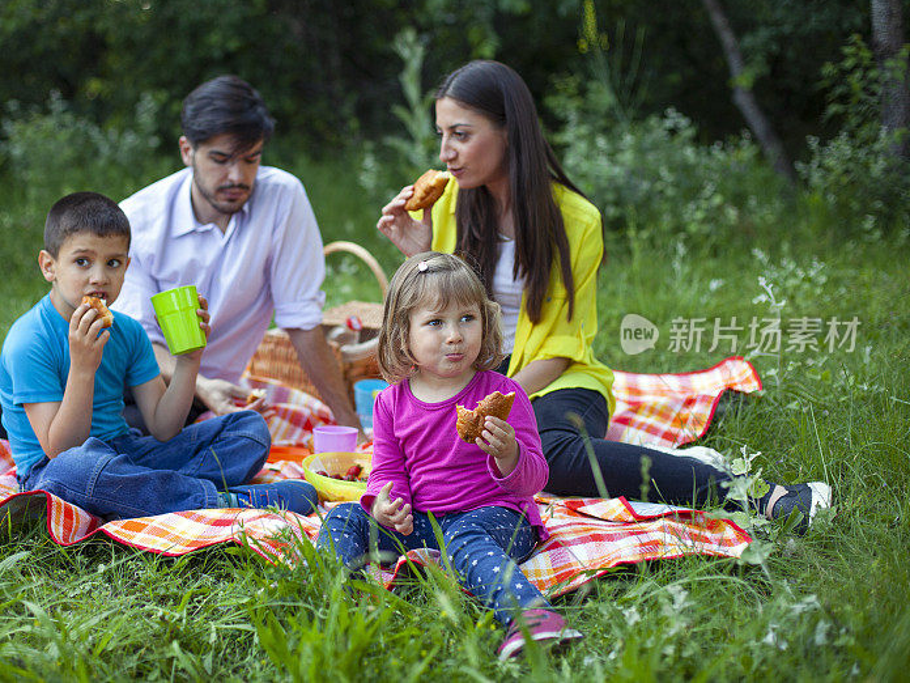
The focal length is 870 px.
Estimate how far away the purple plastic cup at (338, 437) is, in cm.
315.0
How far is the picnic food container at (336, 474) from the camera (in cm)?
280.9
